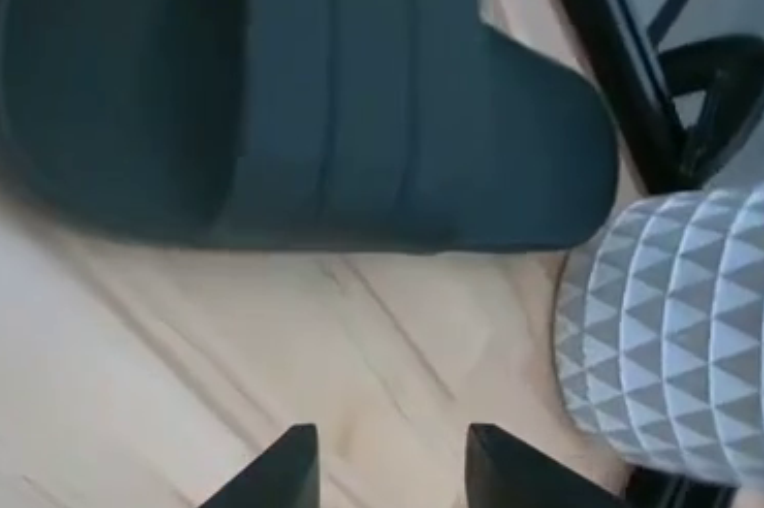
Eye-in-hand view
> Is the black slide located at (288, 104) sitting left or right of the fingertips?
left
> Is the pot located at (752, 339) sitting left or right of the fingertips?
right
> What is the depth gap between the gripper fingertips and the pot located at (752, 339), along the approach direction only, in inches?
5.1
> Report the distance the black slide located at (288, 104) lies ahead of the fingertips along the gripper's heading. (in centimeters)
7.2
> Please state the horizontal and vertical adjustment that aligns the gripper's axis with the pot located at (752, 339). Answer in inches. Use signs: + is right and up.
(5.6, -1.2)
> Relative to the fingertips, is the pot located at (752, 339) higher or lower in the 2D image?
higher
